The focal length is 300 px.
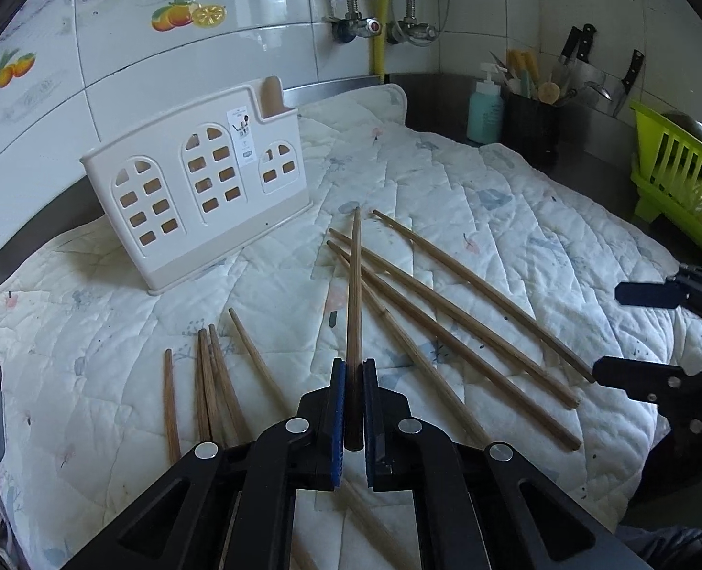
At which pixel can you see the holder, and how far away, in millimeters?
(195, 185), 205 millimeters

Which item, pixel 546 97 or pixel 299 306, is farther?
pixel 546 97

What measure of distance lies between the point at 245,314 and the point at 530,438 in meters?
0.201

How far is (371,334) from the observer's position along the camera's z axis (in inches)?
7.21

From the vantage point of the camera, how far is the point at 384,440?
0.222ft

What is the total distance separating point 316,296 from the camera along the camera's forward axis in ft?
0.689

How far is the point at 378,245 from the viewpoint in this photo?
0.247 m

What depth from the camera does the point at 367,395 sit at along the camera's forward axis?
90mm

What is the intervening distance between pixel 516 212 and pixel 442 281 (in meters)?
0.145

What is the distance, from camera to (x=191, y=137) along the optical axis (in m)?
0.180

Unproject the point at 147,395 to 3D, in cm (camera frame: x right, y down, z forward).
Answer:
(-13.9, 7.4, 15.5)

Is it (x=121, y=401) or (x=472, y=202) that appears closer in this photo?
(x=121, y=401)

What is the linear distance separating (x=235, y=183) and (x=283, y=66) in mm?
258

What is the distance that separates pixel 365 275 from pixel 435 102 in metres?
0.526

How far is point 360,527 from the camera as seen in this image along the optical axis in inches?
4.04

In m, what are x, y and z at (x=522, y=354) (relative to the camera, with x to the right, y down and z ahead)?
(0.106, 0.042, 0.156)

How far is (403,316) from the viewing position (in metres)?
0.191

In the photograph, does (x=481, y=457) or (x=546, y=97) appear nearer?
(x=481, y=457)
